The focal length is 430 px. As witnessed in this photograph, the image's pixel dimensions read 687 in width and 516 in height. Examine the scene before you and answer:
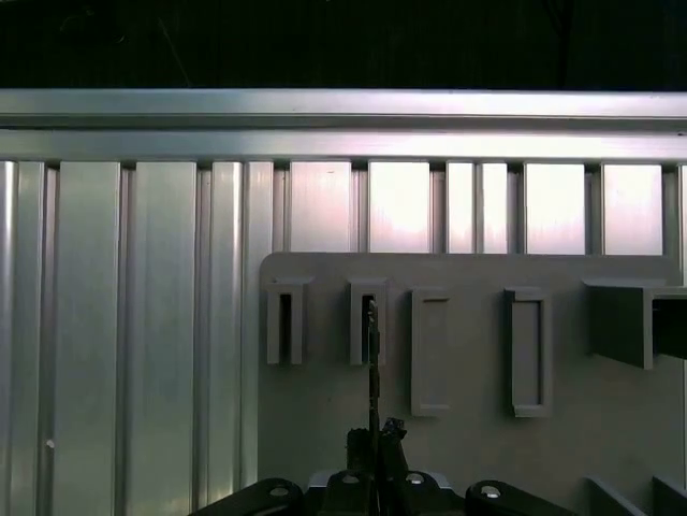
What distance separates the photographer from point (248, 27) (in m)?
1.02

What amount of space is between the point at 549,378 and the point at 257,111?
0.19 meters

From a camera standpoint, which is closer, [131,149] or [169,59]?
[131,149]

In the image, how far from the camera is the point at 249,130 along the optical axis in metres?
0.22

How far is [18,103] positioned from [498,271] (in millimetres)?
256

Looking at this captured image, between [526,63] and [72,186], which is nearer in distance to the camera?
[72,186]

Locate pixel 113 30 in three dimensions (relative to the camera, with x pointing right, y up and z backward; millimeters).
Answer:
(-551, 561, -1013)

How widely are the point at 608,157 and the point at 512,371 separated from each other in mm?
120

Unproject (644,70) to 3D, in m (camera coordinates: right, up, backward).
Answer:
(0.734, 0.468, -1.020)

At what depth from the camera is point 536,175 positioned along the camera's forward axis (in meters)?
0.21

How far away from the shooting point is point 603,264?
208 millimetres

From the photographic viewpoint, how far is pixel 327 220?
21.4cm

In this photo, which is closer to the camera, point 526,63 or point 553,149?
point 553,149

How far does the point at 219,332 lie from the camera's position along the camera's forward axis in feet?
0.70

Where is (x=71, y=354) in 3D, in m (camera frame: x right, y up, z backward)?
(-0.137, -0.046, -0.213)

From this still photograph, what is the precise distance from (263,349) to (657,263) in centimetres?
20.1

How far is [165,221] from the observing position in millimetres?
215

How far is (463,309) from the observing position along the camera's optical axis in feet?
0.68

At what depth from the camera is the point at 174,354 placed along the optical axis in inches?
8.38

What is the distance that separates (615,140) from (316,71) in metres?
0.91

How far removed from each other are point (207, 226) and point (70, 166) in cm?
7.8
